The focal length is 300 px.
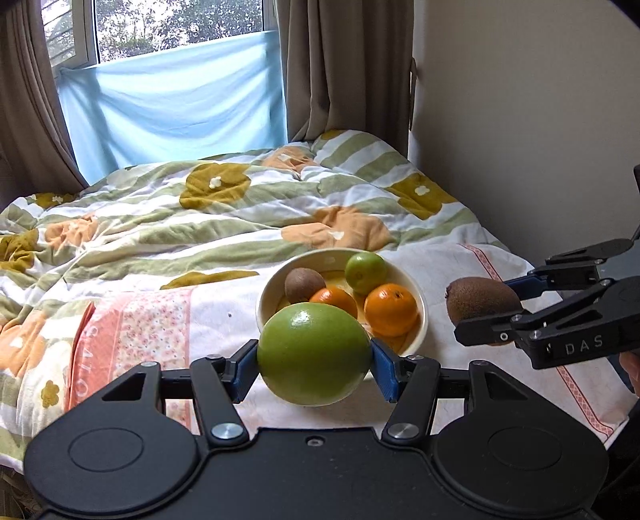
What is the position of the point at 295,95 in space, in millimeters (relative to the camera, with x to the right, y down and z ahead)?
(-86, -809, 1144)

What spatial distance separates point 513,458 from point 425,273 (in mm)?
412

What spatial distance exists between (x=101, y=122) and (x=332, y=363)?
1.699m

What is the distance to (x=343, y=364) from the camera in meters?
0.125

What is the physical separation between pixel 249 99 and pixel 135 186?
719mm

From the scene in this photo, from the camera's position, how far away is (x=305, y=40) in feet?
3.094

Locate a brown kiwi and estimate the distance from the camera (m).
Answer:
(482, 302), 0.177 m

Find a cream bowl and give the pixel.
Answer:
(416, 292)

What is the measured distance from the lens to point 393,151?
42.72 inches

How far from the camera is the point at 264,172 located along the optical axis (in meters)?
0.944

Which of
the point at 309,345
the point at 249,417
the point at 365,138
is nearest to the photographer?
the point at 309,345

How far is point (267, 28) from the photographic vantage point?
41.43 inches

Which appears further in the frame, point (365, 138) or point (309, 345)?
point (365, 138)

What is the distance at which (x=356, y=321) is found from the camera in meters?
0.138

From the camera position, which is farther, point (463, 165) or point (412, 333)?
point (463, 165)

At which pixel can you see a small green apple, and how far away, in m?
[365, 272], 0.368 m

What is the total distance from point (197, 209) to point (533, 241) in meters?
1.129

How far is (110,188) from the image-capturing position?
1058 millimetres

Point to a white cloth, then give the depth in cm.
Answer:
(224, 304), 39.2 cm

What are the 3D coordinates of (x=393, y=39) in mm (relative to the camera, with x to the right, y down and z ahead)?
(370, -1133, 1044)

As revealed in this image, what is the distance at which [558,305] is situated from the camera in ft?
0.410

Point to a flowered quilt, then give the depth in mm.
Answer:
[240,208], 874 mm
